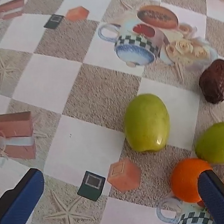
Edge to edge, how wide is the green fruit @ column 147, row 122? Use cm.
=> 3.6 centimeters.
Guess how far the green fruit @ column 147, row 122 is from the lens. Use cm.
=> 13.7 centimeters.
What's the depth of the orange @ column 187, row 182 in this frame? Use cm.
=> 13.1 centimeters.
